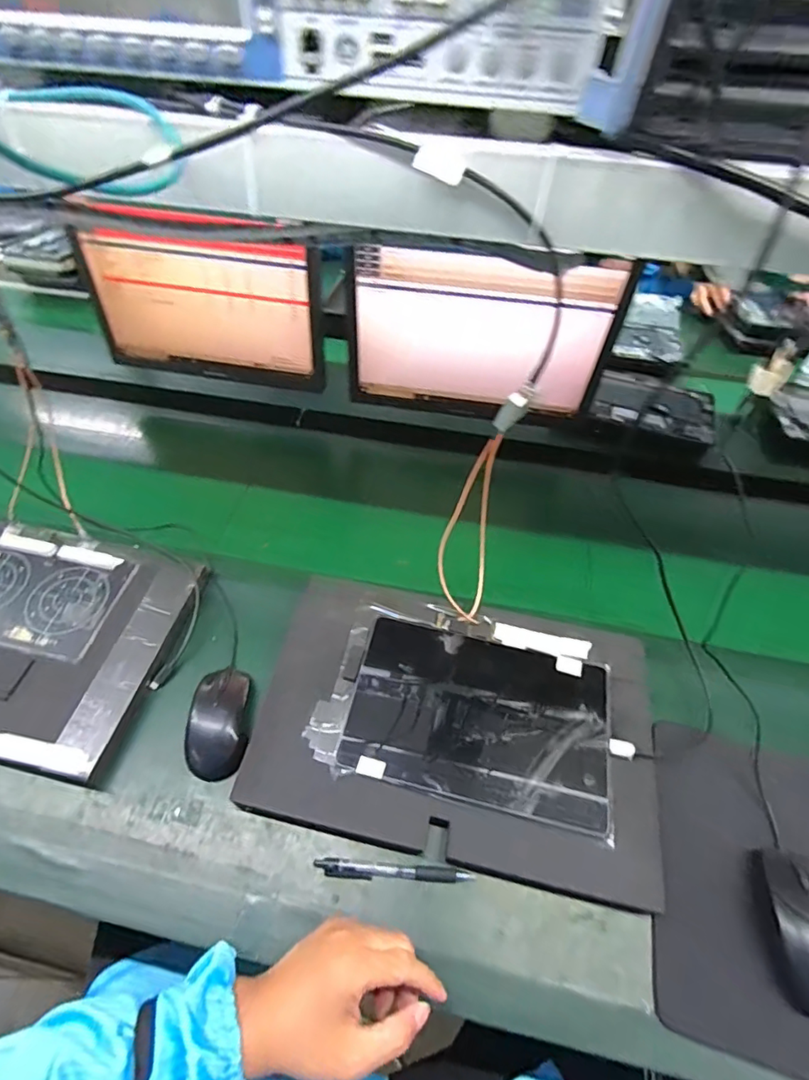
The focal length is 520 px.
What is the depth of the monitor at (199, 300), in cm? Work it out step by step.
Edges: (91, 297), (317, 315)
Physical size across the line of sight ≈ 34.3 cm
Size in the image = √((317 − 91)² + (315 − 297)²) = 227 px
Distance from the camera = focal length × physical size / size in the image = 520 × 34.3 / 227 = 78.6 cm
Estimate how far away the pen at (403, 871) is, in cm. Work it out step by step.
Edges: (314, 867), (473, 877)
Physical size across the line of sight ≈ 14.3 cm
Size in the image = √((473 − 314)² + (877 − 867)²) = 159 px
Distance from the camera = focal length × physical size / size in the image = 520 × 14.3 / 159 = 46.8 cm
